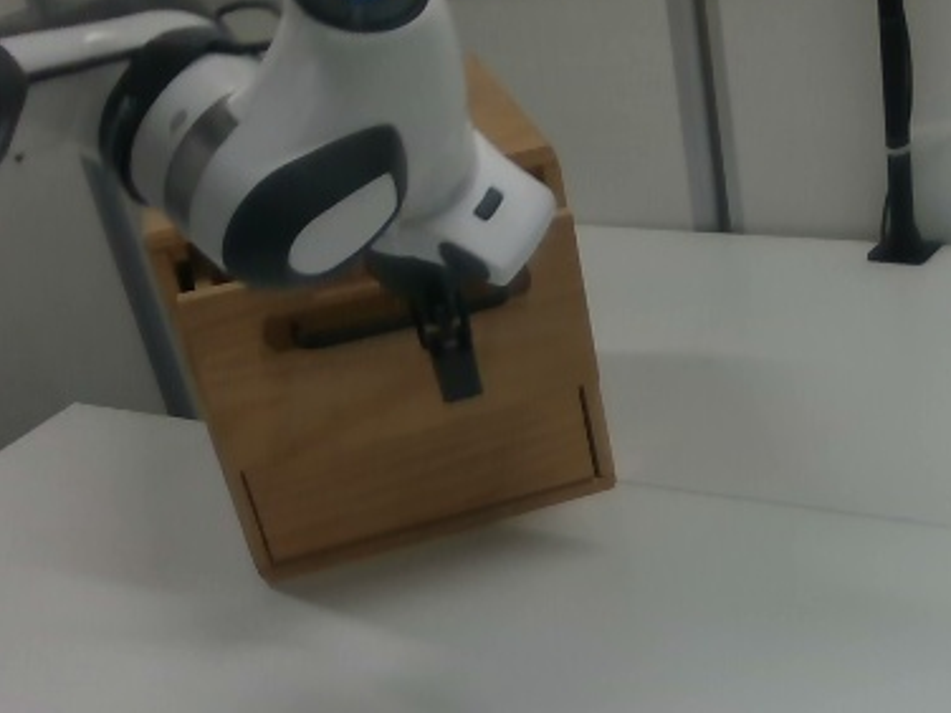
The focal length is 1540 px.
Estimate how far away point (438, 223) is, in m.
0.881
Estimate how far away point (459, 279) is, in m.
0.965
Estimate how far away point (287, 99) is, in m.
0.763
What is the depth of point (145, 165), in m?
0.789
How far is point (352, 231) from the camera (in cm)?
81.0
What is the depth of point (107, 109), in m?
0.790
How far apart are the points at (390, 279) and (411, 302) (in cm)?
4.4
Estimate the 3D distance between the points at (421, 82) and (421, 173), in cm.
7.0
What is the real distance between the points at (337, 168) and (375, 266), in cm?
17.5
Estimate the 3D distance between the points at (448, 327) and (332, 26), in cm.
25.2
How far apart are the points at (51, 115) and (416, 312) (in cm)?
27.6
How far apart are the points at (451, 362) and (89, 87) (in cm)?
27.7
